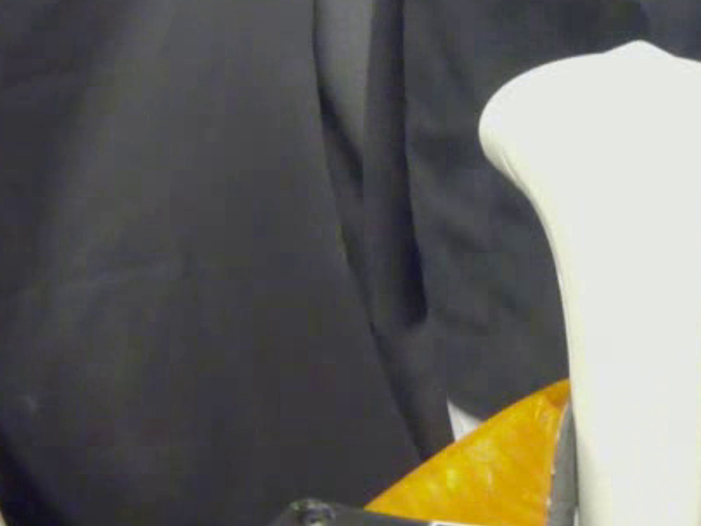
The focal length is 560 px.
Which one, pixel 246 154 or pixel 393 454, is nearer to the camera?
pixel 246 154

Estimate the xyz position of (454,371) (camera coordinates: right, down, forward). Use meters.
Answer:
(0.072, 0.092, 0.412)

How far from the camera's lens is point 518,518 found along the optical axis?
8.9cm

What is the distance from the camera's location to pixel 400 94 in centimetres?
39.5

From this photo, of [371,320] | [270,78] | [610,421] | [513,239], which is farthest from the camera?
[371,320]

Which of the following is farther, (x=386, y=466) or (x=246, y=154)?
(x=386, y=466)

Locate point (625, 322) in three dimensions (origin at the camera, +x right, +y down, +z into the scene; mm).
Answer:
(61, 17, 115)

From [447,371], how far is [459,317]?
5.7cm

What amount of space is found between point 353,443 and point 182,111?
0.782 m

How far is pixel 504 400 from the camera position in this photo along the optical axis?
0.380 meters

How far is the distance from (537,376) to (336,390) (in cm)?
79.9

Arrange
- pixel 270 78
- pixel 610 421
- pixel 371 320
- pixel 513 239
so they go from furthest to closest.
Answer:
pixel 371 320
pixel 270 78
pixel 513 239
pixel 610 421

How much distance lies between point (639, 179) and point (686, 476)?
0.270ft

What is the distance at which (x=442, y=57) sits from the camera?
1.110 feet

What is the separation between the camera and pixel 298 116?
985 millimetres

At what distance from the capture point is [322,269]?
1.054 meters

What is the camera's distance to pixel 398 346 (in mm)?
1153

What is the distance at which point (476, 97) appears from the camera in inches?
12.76

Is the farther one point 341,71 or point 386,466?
point 386,466

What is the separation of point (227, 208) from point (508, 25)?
0.722 metres

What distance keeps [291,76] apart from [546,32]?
0.754 m

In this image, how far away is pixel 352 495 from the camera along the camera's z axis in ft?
3.834

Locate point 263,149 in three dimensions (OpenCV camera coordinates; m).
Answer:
(-0.163, -0.208, 0.961)
